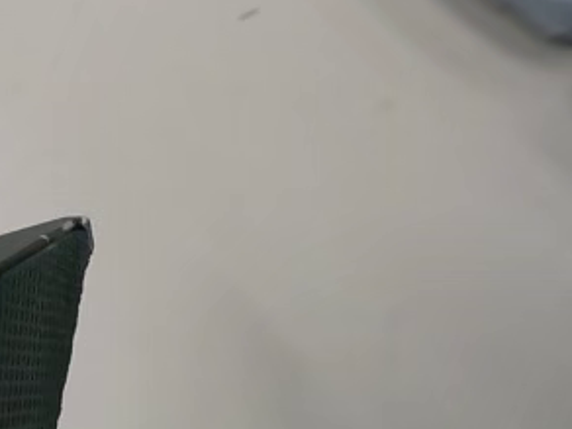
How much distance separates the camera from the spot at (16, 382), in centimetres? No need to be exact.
8 centimetres.
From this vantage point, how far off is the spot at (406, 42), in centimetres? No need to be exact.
22 centimetres.
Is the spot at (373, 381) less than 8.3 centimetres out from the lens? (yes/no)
No.
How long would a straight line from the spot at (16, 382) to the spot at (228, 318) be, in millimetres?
95 millimetres.
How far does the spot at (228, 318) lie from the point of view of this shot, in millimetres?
171 millimetres.
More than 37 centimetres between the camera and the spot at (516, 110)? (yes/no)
No.
